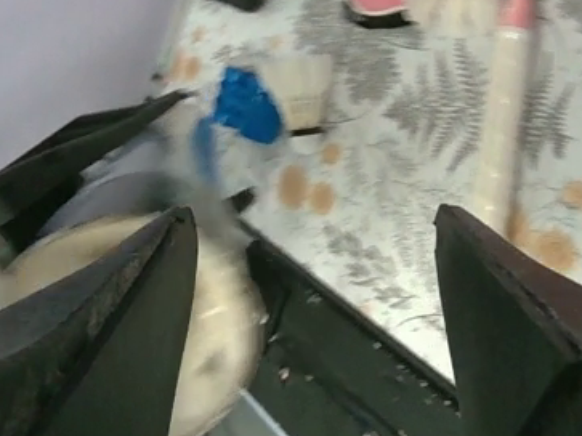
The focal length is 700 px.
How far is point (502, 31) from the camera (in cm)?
45.1
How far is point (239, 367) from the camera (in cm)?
18.6
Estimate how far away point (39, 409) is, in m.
0.07
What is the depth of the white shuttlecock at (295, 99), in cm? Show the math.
Real size: about 6.4 cm
Edges: (292, 57), (298, 132)
Apparent size = sqrt((298 - 292)^2 + (132 - 57)^2) = 75 px
Distance from the camera = focal length * real size / apparent size = 700 * 6.4 / 75 = 59.7 cm
